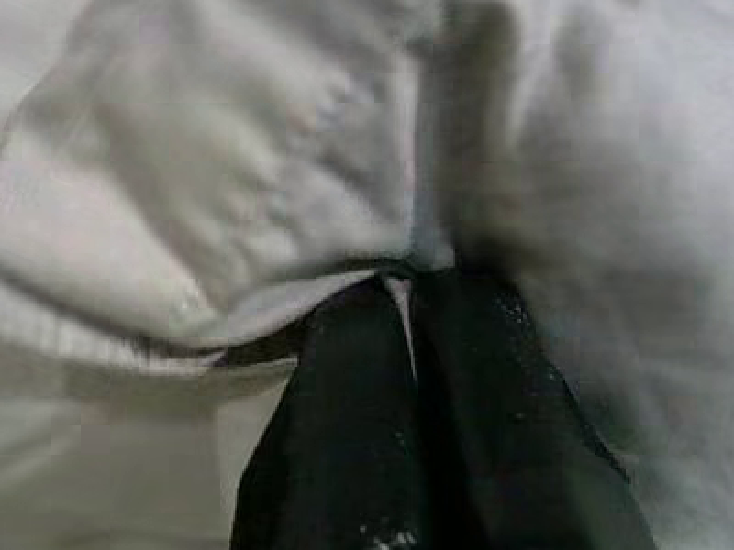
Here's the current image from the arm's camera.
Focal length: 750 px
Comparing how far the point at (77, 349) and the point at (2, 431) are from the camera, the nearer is the point at (77, 349).
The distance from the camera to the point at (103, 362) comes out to 3.6 inches.
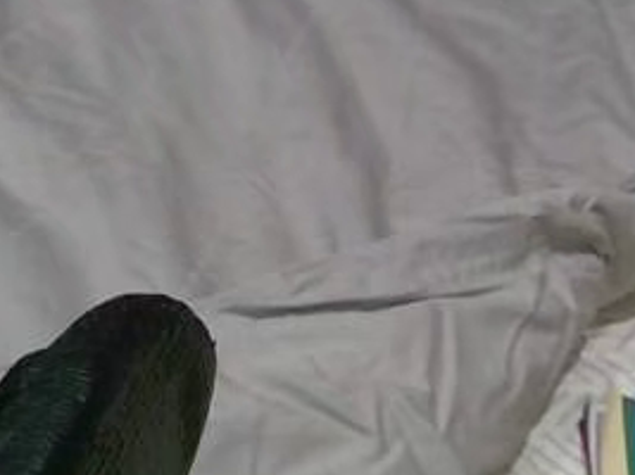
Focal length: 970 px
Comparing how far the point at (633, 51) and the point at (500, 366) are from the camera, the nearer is the point at (500, 366).
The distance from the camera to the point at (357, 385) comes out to 16.6 inches.
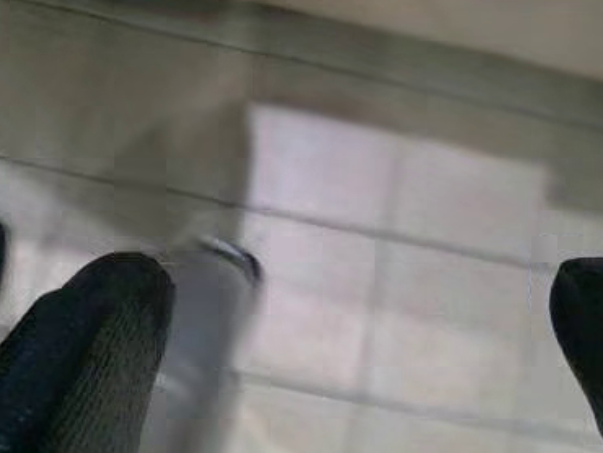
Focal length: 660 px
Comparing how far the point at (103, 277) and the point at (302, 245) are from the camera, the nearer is the point at (103, 277).
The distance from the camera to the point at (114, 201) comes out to 27.4 inches.
